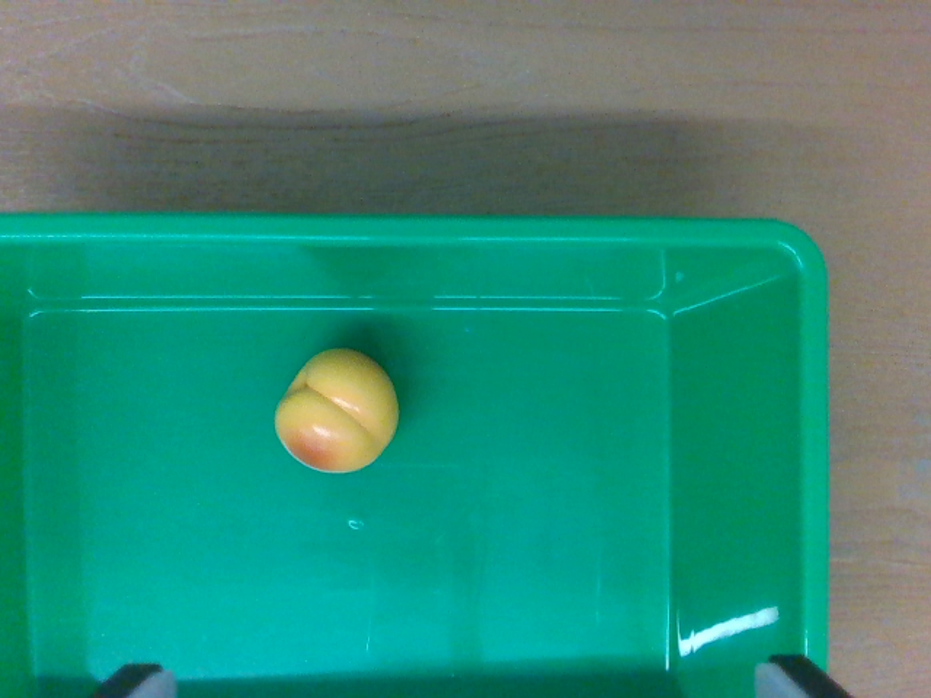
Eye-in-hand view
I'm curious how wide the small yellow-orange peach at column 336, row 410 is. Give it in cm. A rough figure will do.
6 cm
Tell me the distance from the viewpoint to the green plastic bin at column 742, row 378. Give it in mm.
414 mm
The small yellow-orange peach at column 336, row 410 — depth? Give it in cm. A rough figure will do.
43 cm
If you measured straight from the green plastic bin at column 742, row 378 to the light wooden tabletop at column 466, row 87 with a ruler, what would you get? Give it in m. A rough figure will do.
0.21 m
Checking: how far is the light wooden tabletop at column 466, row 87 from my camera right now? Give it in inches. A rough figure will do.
19 in
